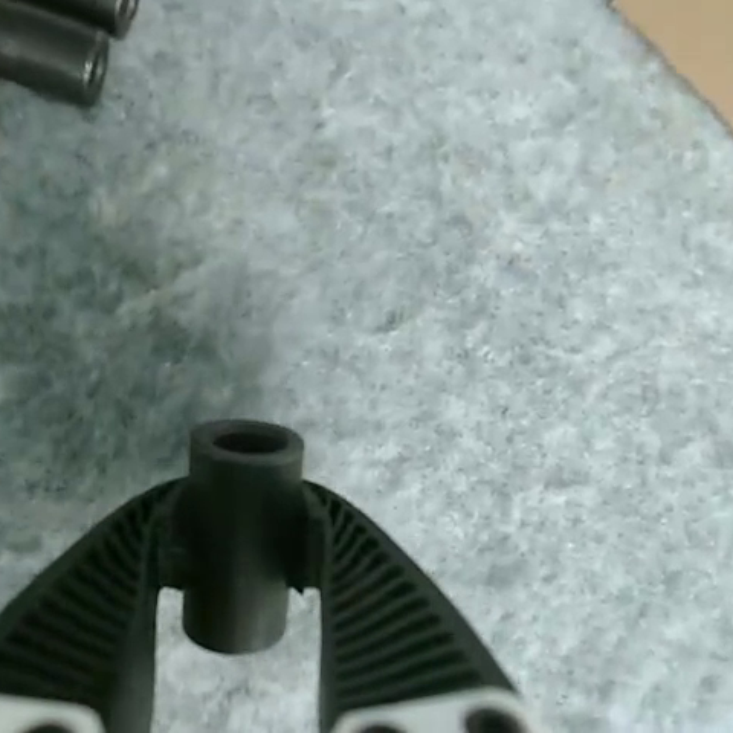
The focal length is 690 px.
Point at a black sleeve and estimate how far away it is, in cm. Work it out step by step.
Position in the image: (248, 472)
Edges: (226, 421), (244, 652)
Size in pixels = √((244 - 226)² + (652 - 421)²) = 232 px
Real size ≈ 3.8 cm
Distance = focal length × real size / size in pixels = 690 × 3.8 / 232 = 11.3 cm
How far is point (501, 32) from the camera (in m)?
0.186
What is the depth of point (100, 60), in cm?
15.1
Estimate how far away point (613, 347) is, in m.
0.177
